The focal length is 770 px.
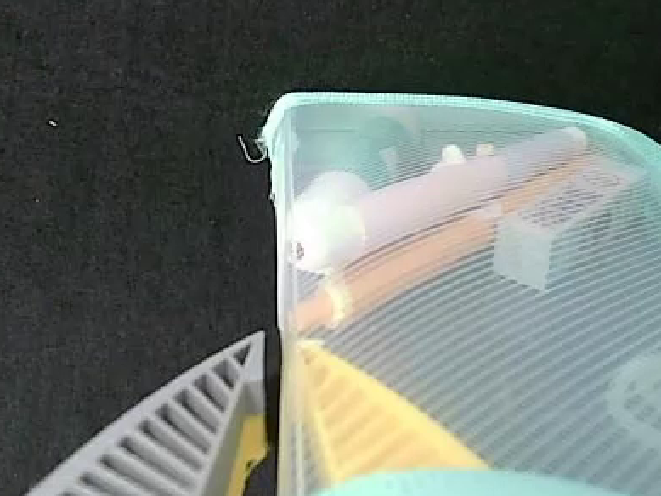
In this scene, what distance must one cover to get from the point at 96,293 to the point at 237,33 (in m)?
0.093

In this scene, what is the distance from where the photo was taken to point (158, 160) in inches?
9.32

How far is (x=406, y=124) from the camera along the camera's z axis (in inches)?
8.12

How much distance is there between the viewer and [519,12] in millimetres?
232

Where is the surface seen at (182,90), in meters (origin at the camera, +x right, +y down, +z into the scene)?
(-0.045, -0.048, 0.233)

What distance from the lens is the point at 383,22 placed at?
231 millimetres

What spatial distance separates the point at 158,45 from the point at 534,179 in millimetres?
117

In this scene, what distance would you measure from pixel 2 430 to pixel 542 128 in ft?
0.633

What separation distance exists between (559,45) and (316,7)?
0.074 meters

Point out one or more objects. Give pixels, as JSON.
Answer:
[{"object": "orange pencil", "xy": [468, 235]}]

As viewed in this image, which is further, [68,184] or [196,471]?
[68,184]

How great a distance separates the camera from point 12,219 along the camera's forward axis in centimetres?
23.9

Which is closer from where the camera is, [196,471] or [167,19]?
[196,471]

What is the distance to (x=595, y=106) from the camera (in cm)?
23.8

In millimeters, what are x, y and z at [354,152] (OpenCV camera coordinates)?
(6, -26, 206)

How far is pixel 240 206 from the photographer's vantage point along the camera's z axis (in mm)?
241

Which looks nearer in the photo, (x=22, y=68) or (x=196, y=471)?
(x=196, y=471)

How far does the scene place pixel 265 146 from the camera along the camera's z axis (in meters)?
0.233
